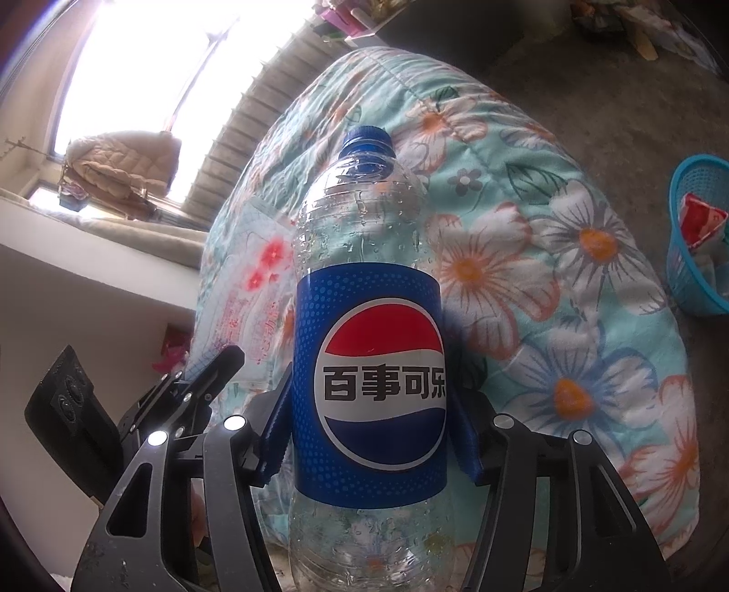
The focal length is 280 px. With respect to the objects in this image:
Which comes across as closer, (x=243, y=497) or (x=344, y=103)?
(x=243, y=497)

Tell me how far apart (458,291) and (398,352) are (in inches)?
2.67

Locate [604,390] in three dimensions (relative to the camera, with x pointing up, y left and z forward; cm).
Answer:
(-3.9, -9.9, 8.4)

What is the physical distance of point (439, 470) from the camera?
0.088 meters

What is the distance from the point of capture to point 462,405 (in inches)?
3.50

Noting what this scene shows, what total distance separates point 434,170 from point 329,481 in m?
0.189

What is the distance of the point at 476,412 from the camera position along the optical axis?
0.084m

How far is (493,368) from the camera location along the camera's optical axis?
12.0cm

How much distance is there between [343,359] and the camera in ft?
0.290

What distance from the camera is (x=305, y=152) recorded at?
1.016ft

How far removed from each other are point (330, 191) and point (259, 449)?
10.9 centimetres

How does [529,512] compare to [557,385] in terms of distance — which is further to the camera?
[557,385]

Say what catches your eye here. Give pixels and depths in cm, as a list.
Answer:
- empty plastic bottle (369, 345): 8.9 cm

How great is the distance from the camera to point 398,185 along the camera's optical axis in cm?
12.1

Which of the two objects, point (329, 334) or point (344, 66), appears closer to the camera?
point (329, 334)

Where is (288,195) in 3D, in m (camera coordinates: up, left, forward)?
(0.128, 0.103, 0.317)

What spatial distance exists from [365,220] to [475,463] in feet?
0.318

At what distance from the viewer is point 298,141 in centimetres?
32.6
